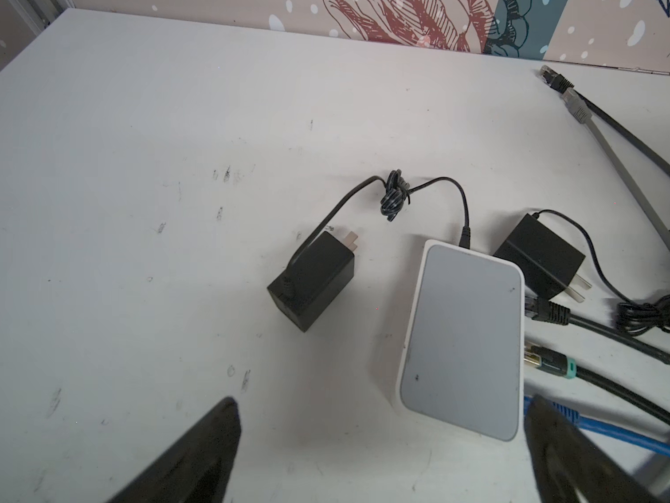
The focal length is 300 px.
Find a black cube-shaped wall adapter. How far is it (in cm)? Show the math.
Position in the image: (324, 267)
Edges: (283, 312), (346, 246)
Apparent size = sqrt((346 - 283)**2 + (312 - 246)**2) = 91 px
True size ~ 5.1 cm
Distance from the camera = focal length * true size / apparent size = 300 * 5.1 / 91 = 16.8 cm
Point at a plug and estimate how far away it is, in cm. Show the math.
Position in the image: (548, 260)
Edges: (530, 288), (566, 242)
Apparent size = sqrt((566 - 530)**2 + (288 - 242)**2) = 58 px
True size ~ 4.0 cm
Distance from the camera = focal length * true size / apparent size = 300 * 4.0 / 58 = 20.7 cm
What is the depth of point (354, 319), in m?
0.201
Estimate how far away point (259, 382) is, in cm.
17.5
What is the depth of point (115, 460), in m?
0.152
